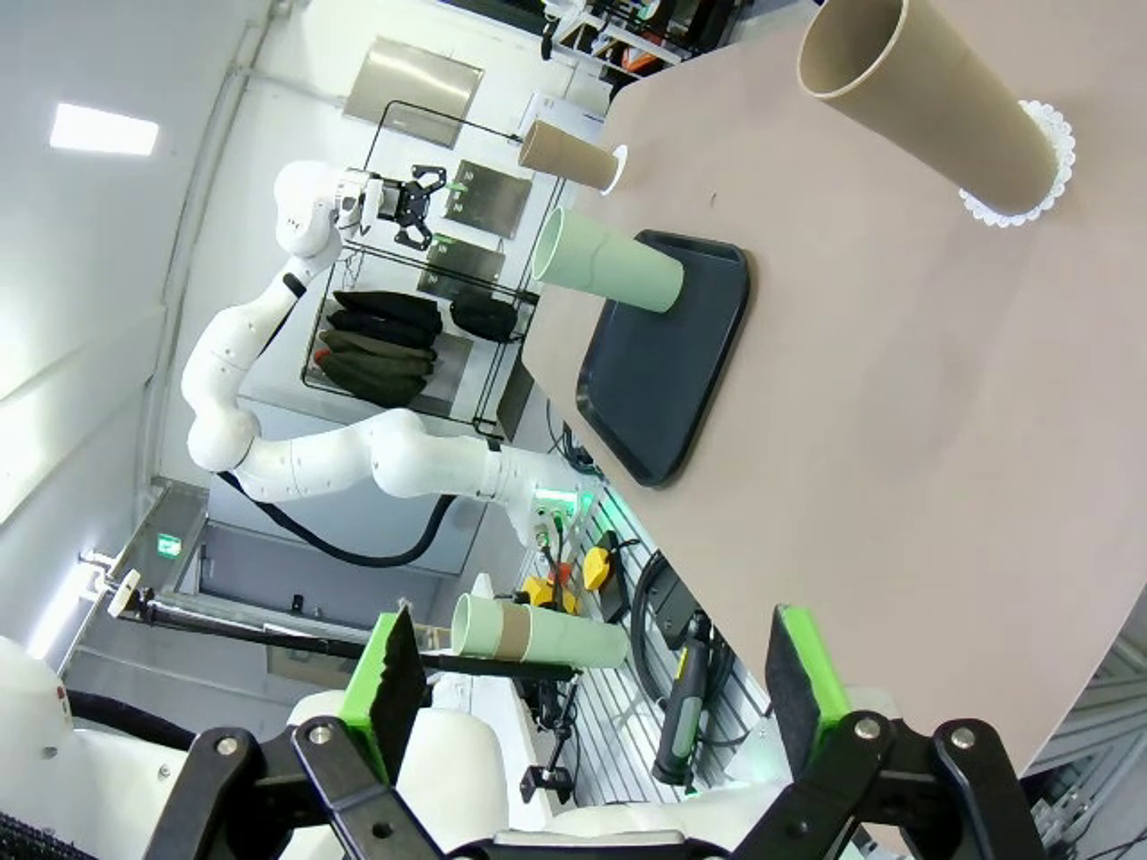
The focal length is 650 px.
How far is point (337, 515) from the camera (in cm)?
437.9
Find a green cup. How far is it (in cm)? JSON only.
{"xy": [583, 255], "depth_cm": 66.7}
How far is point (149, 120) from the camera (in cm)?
269.7
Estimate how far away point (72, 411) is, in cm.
281.8
